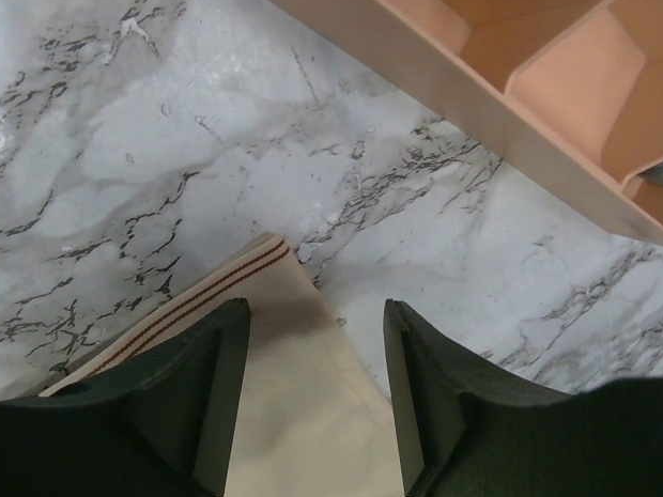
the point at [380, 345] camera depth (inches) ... 7.7
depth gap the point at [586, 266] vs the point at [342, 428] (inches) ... 1.9
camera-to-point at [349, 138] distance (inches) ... 6.3
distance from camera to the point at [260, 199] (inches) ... 6.0
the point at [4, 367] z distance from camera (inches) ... 5.2
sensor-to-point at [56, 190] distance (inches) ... 4.9
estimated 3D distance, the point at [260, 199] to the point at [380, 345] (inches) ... 3.6
